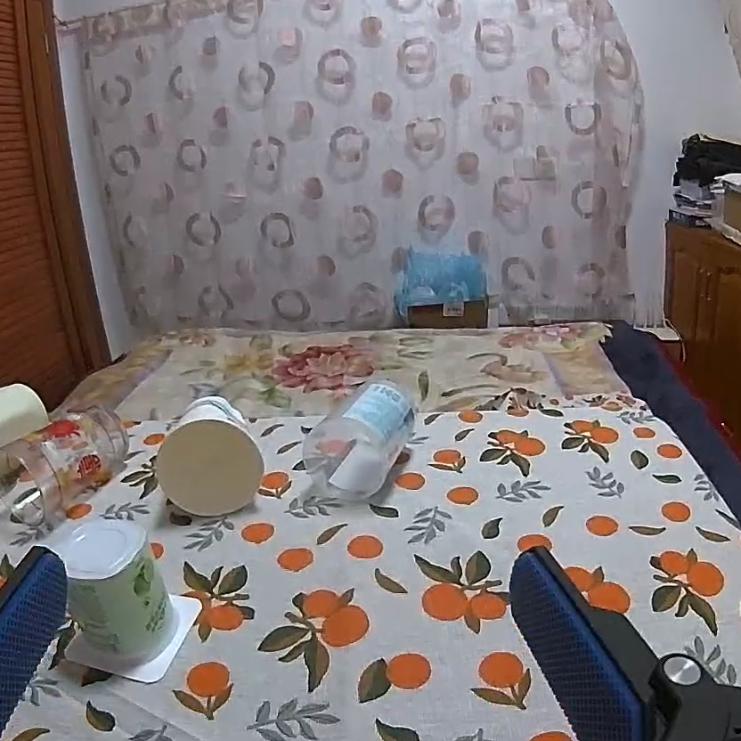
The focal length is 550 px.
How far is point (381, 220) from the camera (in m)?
2.099
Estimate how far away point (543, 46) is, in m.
1.627
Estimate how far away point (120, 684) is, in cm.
23.8
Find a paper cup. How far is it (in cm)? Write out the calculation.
Pixel: (209, 458)
Edge pixels: (177, 506), (247, 420)
Apparent span = sqrt((247 - 177)^2 + (506 - 420)^2) = 111 px
Physical span: about 7.6 cm
Depth = focal length * physical span / apparent span = 550 * 7.6 / 111 = 37.7 cm
